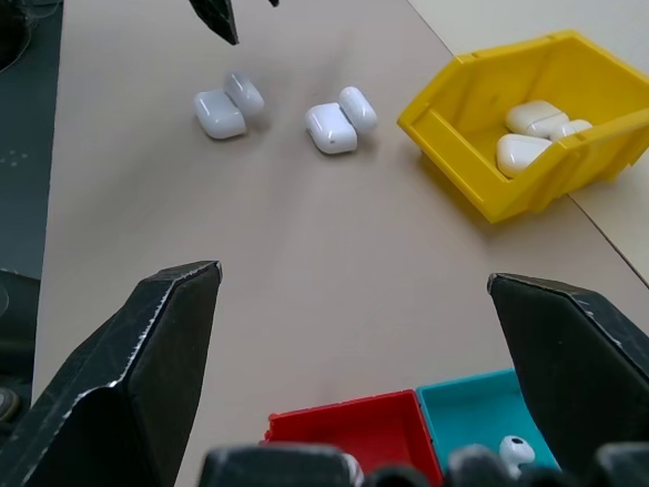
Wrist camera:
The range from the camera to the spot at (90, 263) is 26.9cm.
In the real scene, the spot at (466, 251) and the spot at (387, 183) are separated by 7.9cm, point to point.
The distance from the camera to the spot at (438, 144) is 32.0cm.
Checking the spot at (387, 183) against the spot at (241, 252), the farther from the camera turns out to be the spot at (387, 183).
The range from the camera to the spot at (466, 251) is 29.1cm.
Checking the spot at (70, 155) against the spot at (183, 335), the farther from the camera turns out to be the spot at (70, 155).
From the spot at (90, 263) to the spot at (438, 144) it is 24.8cm.
